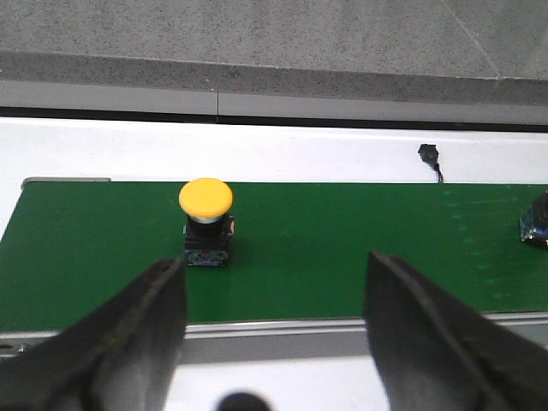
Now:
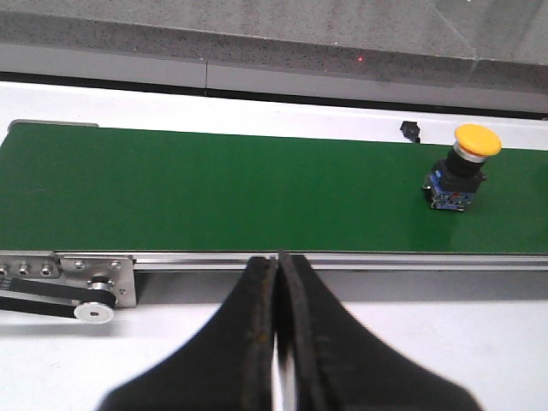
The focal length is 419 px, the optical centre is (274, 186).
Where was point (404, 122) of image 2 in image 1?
[422, 146]
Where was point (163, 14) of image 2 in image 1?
[172, 44]
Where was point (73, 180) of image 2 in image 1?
[86, 246]
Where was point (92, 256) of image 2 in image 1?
hidden
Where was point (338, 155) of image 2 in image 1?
[355, 201]
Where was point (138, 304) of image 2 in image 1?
hidden
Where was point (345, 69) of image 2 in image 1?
[360, 93]
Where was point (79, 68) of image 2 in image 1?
[89, 101]
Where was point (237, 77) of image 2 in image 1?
[249, 104]
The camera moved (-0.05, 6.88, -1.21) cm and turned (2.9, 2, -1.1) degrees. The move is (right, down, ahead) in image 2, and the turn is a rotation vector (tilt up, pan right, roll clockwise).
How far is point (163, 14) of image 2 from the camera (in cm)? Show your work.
In image 1: (172, 44)
Lens distortion: small
With the camera's turn undone = (172, 44) rotated by (-2.9, -2, 1.1) degrees = (161, 64)
Disparity in y = 64 - 14 = 50 px
Pixels from centre = 64 - 186 = -122 px
Depth = (focal length * move down - pixels from centre * move ahead) / disparity = (419 * 6.88 - (-122) * (-1.21)) / 50 = (2882.72 - 147.62) / 50 = 2735.1 / 50 = 54.7 cm
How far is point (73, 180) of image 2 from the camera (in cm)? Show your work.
In image 1: (86, 246)
Lens distortion: small
With the camera's turn undone = (86, 246) rotated by (-2.9, -2, 1.1) degrees = (65, 265)
Disparity in y = 265 - 180 = 85 px
Pixels from centre = 265 - 186 = 79 px
Depth = (focal length * move down - pixels from centre * move ahead) / disparity = (419 * 6.88 - 79 * (-1.21)) / 85 = (2882.72 - (-95.59)) / 85 = 2978.31 / 85 = 35.0 cm
